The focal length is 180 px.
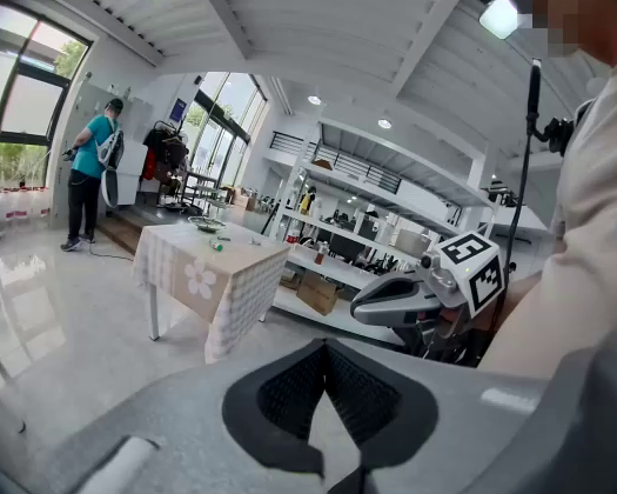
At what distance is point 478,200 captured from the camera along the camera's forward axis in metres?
1.32

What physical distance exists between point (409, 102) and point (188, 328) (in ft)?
10.34

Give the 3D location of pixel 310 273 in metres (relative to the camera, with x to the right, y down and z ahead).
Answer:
(0.021, 0.265, 1.766)

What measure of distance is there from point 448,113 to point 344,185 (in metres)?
1.71

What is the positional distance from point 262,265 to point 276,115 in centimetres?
806.0

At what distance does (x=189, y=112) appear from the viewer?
3339 mm

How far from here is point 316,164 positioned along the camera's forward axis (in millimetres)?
1496

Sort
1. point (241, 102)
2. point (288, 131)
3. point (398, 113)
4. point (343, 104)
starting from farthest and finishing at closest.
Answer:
point (288, 131) > point (343, 104) > point (241, 102) > point (398, 113)

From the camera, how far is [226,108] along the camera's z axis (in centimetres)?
440.2

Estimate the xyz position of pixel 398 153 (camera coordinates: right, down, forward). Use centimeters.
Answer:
(77.3, -82.7, 133.6)

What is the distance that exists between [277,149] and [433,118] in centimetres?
665.1

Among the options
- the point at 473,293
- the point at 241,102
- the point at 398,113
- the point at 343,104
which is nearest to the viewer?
the point at 473,293

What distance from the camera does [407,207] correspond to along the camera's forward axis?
1364 millimetres

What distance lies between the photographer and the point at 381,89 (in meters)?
1.56

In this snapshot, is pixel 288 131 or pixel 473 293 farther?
pixel 288 131

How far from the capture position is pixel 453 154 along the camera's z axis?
5.51 meters

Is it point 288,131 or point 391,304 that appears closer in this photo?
point 391,304

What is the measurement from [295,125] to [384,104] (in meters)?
6.28

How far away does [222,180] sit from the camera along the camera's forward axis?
5866mm

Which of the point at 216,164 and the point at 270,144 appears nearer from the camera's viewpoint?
the point at 216,164

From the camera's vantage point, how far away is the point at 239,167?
641.0 cm

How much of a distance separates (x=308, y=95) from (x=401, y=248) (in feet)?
23.35

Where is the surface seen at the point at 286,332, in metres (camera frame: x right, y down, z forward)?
(-0.214, 0.780, 1.535)
